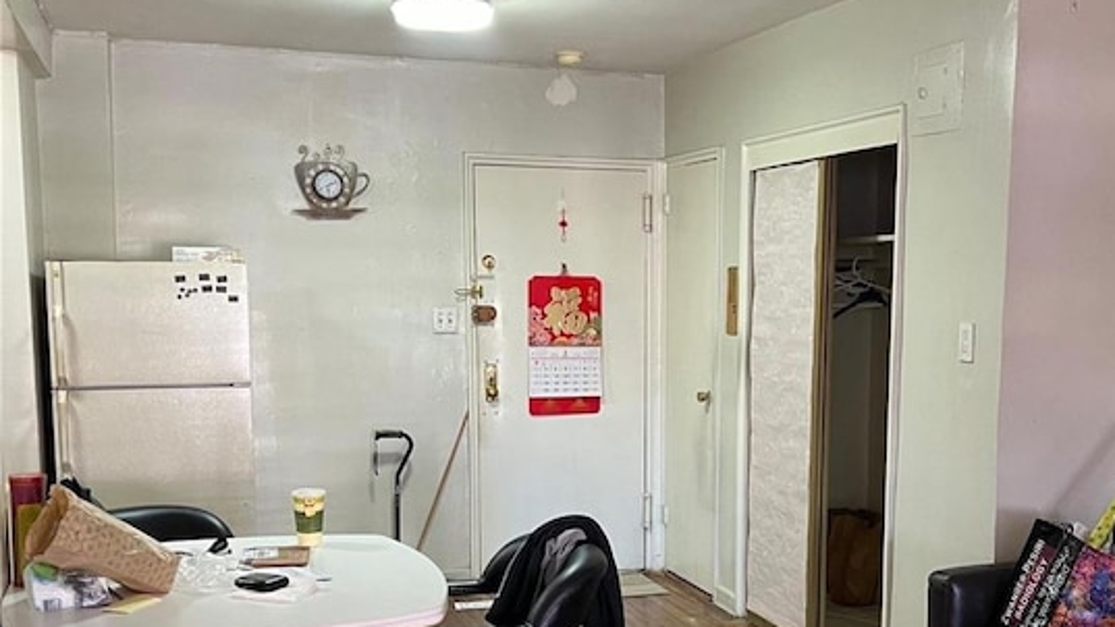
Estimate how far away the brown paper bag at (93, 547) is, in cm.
280.7
